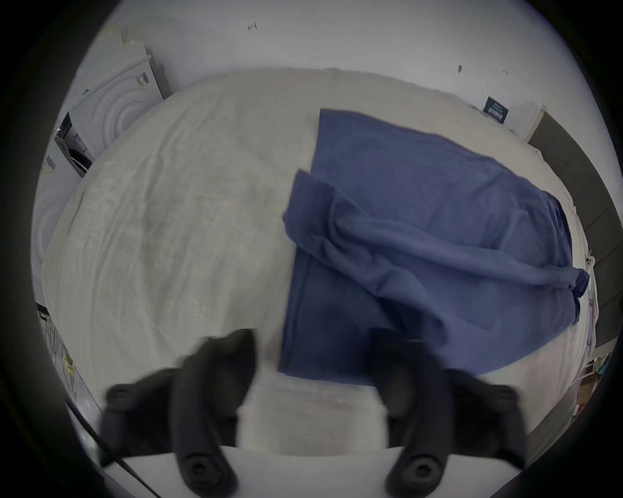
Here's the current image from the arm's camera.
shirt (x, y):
(421, 219)
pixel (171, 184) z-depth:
18.1 cm
